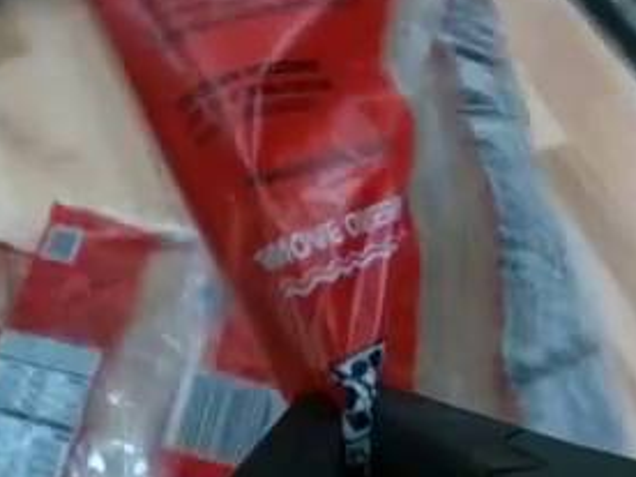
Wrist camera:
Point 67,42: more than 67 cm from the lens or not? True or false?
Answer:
false
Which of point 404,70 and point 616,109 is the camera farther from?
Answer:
point 616,109
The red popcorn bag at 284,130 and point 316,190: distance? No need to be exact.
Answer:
1 cm
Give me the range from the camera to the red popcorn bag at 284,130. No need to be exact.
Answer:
11 cm
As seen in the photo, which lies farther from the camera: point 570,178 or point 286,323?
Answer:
point 570,178
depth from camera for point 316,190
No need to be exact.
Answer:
11 cm
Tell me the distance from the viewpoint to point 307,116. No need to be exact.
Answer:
11 cm
